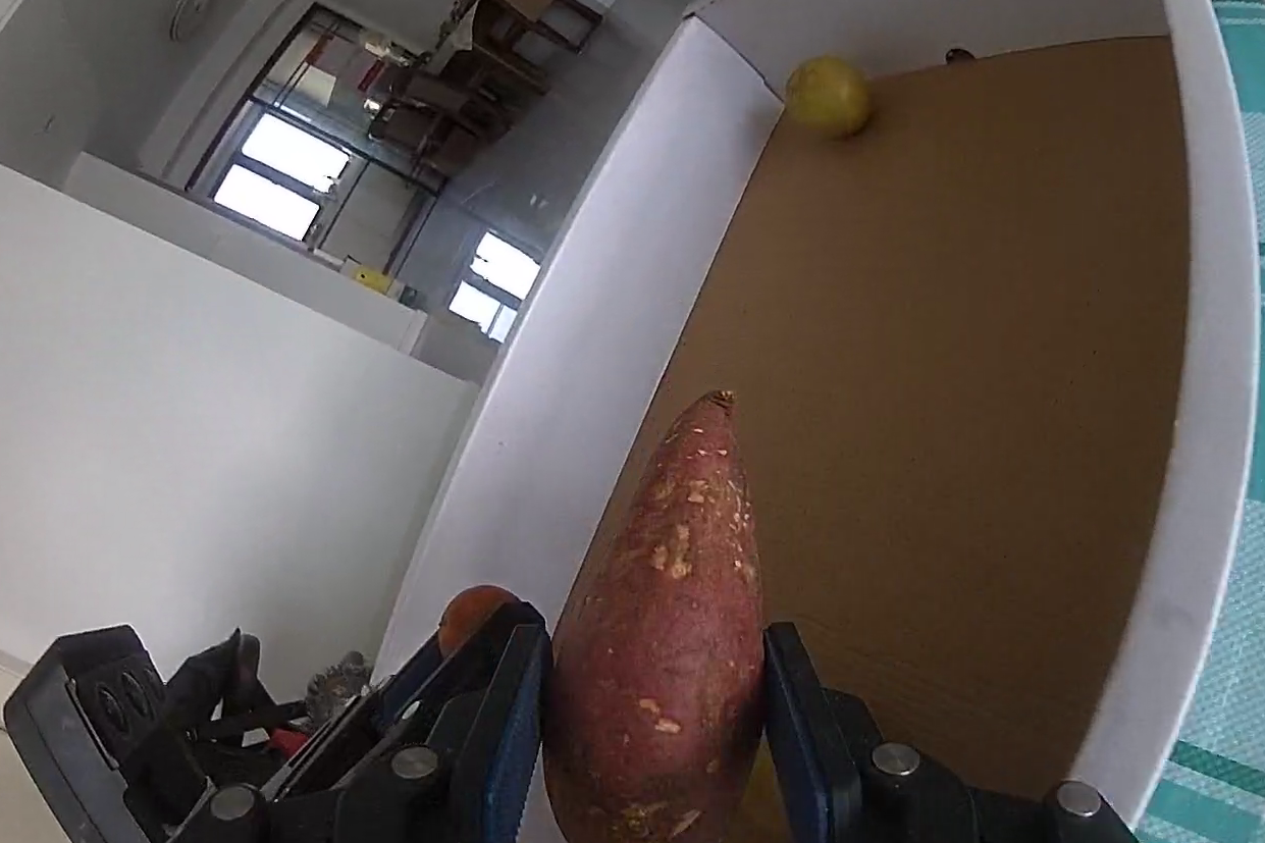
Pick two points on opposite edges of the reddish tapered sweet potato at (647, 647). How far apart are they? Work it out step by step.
Physical size ~ 3.6 cm
Edge pixels: (556, 647), (761, 647)
Apparent size = 761 - 556 = 205 px
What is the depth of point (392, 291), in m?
3.428
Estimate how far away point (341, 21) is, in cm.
374.4
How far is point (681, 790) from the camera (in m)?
0.092
